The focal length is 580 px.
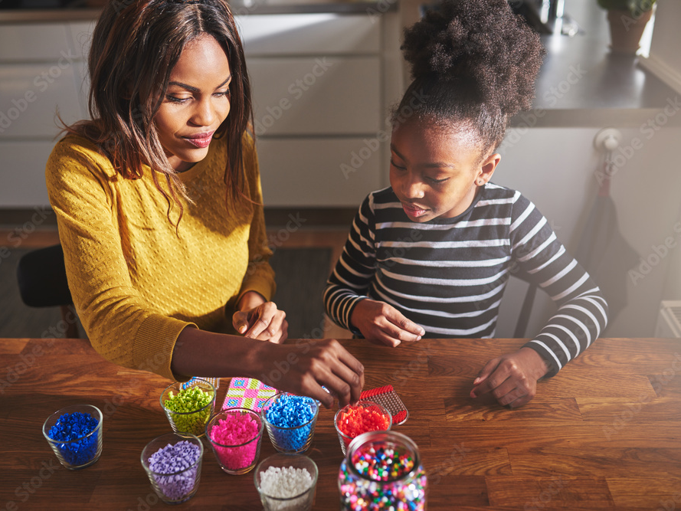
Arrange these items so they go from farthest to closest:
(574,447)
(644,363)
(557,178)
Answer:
(557,178)
(644,363)
(574,447)

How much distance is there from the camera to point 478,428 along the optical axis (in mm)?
918

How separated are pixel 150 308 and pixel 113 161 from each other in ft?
0.99

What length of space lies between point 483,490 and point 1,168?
3045mm

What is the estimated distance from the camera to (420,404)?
3.15ft

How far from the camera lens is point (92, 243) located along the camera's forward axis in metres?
1.03

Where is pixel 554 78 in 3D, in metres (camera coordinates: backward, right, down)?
(-1.84, 0.67, -0.56)

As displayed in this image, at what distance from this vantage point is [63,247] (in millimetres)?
1065

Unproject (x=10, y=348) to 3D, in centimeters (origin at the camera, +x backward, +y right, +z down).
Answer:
(-112, -64, 18)

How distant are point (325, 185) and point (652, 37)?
5.28 ft

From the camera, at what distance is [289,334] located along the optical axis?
231 centimetres

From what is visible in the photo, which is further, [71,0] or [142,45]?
[71,0]

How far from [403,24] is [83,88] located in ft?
5.04

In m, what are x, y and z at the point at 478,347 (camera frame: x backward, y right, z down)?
(-1.09, 0.26, 0.17)

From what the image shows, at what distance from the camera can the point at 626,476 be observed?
2.75 ft

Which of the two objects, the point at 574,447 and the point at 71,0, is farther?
the point at 71,0

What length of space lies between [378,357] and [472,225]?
37 cm

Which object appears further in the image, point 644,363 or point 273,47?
point 273,47

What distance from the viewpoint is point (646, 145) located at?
5.42ft

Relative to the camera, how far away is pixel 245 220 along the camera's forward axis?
1.35 metres

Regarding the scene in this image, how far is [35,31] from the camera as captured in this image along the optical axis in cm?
271

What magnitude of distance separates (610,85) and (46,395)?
68.5 inches

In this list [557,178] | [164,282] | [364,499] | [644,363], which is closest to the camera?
[364,499]
